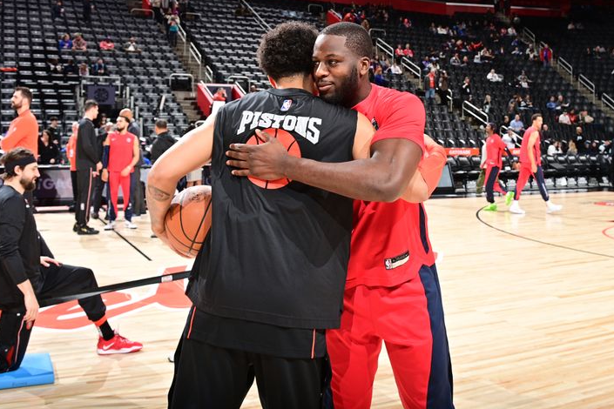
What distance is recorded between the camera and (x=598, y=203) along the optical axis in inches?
500

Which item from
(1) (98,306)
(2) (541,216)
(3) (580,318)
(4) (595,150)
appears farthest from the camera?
(4) (595,150)

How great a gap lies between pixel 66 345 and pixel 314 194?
2907mm

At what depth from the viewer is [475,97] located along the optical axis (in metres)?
20.7

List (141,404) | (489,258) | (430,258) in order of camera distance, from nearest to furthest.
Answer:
(430,258) → (141,404) → (489,258)

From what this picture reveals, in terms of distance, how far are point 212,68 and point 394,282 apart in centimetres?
1636

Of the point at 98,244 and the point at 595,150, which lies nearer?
the point at 98,244

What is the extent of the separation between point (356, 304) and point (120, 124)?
697 cm

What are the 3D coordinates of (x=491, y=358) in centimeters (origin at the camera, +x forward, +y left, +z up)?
(384, -110, -92)

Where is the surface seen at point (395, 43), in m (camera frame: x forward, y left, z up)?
(23.47, -3.24, 5.90)

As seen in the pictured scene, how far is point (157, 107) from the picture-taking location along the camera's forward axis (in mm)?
15002

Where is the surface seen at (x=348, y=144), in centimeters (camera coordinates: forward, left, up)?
(171, -11, 16)

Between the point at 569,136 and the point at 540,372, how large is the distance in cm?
1748

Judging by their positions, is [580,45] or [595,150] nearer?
[595,150]

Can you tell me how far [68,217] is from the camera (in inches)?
389

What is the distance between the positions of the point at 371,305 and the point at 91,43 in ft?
57.1

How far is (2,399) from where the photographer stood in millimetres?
3130

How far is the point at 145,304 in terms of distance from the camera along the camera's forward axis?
5011 mm

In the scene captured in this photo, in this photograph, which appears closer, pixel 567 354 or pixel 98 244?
pixel 567 354

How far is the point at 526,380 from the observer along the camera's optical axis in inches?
137

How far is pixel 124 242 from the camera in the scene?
7847mm

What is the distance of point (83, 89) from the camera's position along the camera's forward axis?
14522mm

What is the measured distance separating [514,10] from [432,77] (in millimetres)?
12400
